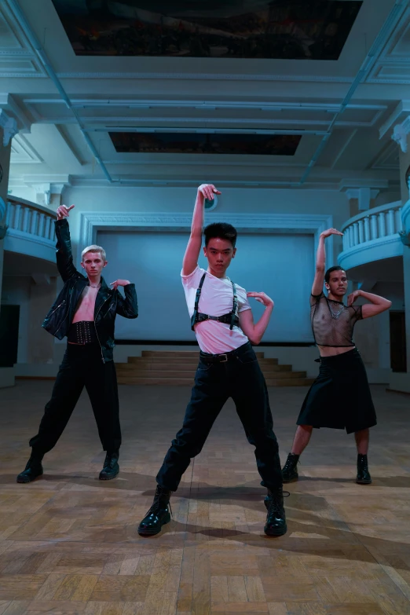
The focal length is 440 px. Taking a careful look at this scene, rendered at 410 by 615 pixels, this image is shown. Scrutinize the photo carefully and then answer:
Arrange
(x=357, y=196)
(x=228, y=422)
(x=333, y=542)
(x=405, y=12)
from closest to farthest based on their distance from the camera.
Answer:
1. (x=333, y=542)
2. (x=228, y=422)
3. (x=405, y=12)
4. (x=357, y=196)

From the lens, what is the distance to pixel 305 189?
1452 cm

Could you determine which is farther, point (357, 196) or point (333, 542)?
point (357, 196)

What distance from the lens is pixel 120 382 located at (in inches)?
450

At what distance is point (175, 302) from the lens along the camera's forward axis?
15.3m

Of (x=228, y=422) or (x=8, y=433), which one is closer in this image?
(x=8, y=433)

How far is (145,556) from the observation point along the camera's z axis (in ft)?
6.26

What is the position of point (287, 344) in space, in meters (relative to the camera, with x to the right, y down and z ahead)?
(2.79, 1.25, 14.95)

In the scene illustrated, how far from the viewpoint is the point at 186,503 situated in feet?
8.68

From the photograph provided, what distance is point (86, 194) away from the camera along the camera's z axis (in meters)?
14.5

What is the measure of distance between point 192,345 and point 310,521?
11.5 m

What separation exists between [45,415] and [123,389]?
688cm

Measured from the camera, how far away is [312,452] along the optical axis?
407 cm

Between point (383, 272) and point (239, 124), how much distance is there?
5.62 m

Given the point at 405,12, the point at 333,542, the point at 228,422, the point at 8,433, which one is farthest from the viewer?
the point at 405,12

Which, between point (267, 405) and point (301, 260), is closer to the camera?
point (267, 405)

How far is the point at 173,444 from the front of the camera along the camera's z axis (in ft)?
7.46

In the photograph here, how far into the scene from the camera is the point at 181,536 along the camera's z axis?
7.04ft

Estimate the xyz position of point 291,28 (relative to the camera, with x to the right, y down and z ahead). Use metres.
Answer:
(1.60, -5.20, 8.20)

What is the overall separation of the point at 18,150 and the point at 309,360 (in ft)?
34.5

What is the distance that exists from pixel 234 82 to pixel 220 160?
383 centimetres

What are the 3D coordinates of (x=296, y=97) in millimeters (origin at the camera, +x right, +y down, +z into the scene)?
(2000, -4583, 9617)

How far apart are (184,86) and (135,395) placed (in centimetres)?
664
